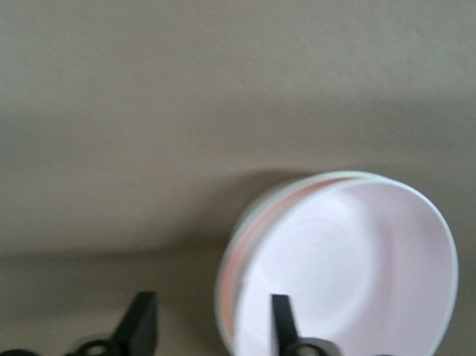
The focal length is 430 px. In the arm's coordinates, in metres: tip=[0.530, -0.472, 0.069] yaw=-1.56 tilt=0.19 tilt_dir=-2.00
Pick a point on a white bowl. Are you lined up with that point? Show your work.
White bowl: pixel (263, 207)
Where the gripper would land: (198, 265)
Error right in the picture ≈ 0.030 m
Error up in the picture ≈ 0.038 m
Picture right, in the arm's axes = (cos(yaw), sin(yaw)) = (cos(-1.56), sin(-1.56)) = (0.011, -1.000)
Picture up, in the arm's axes = (-sin(yaw), cos(yaw)) = (1.000, 0.011)
Move = error right · picture right + error up · picture up = 0.030 · (0.011, -1.000) + 0.038 · (1.000, 0.011) = (0.038, -0.030) m
Target = tip + move = (0.530, -0.472) + (0.038, -0.030) = (0.568, -0.502) m
Distance to move = √(0.038² + (-0.030)²) = 0.048 m
Lined up (within 0.02 m)? 0.048 ≥ 0.02, so no
